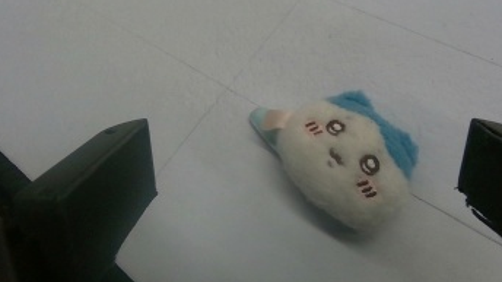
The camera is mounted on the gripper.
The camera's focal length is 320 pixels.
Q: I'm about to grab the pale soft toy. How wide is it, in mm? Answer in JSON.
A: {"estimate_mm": 59}
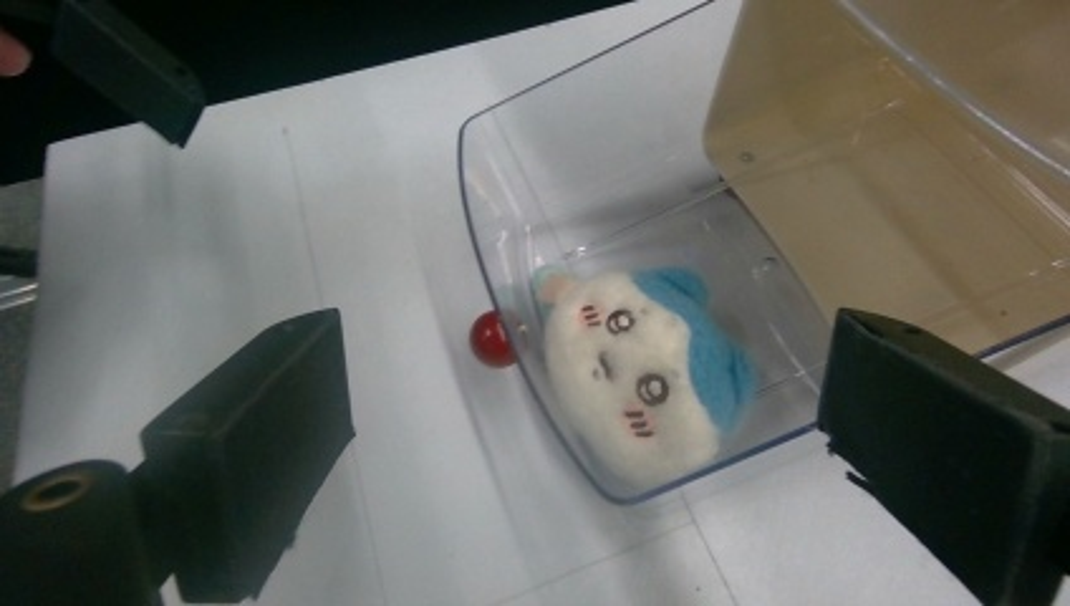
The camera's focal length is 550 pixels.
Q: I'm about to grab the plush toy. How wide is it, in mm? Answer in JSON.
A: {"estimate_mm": 54}
